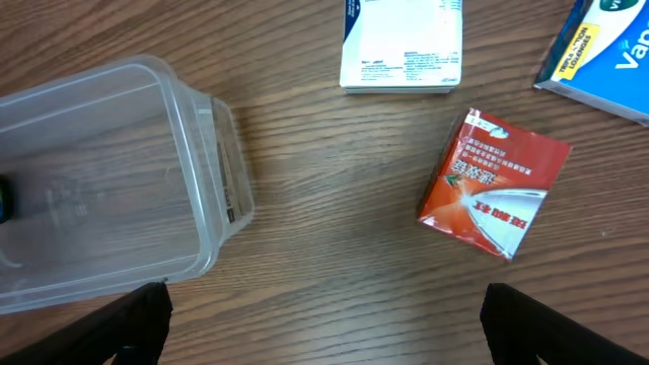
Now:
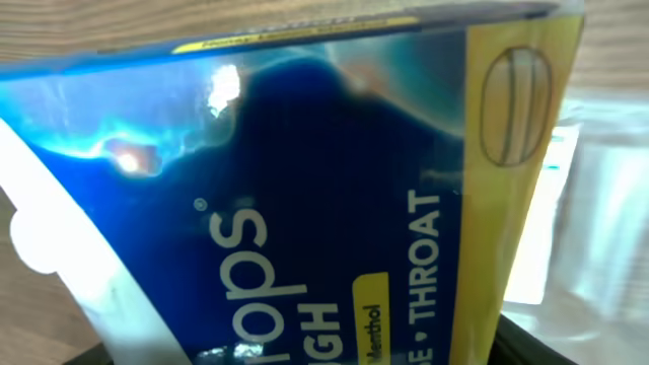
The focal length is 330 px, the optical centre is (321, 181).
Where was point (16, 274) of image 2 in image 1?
out of view
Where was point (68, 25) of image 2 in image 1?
out of view
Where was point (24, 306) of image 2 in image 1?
out of view
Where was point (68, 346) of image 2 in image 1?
out of view
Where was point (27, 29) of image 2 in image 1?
out of view
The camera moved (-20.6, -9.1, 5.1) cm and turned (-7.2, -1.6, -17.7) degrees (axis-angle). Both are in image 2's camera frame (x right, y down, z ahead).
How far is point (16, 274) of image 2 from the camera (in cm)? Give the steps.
In image 1: out of view, so can't triangulate
Depth by eye ≈ 37.2 cm
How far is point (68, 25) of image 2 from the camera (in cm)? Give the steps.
In image 1: out of view, so can't triangulate
Depth by eye ≈ 30.3 cm
